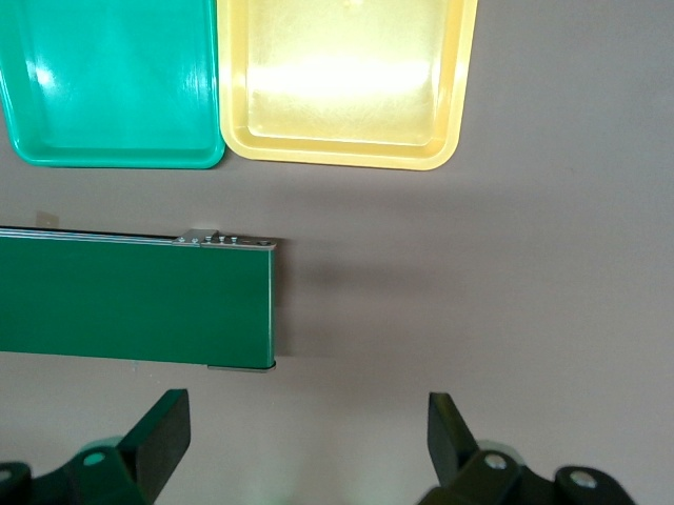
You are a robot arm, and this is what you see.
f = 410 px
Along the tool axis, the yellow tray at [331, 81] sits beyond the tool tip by 0.32 m.
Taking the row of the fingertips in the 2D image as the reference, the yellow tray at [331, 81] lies above it.
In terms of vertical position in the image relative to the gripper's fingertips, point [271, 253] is further up.
